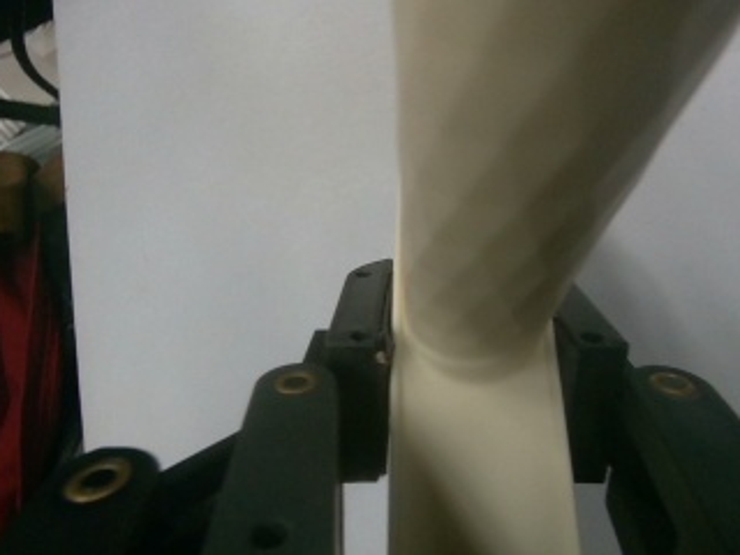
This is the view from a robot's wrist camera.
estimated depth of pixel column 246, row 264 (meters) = 0.218
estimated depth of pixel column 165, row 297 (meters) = 0.223
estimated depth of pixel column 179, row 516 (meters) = 0.065
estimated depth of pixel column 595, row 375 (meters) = 0.077
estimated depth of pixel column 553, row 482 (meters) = 0.068
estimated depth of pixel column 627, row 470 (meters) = 0.071
